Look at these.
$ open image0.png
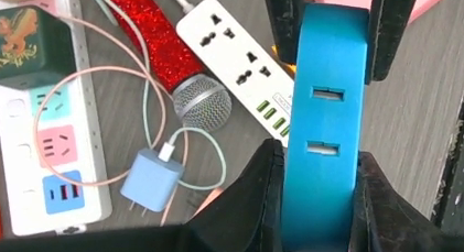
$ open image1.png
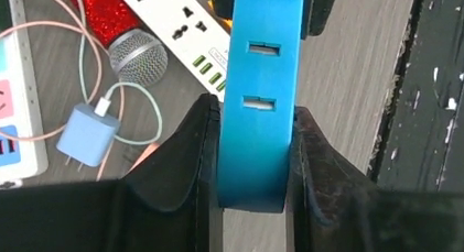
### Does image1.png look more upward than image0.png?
no

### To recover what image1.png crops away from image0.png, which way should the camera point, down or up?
up

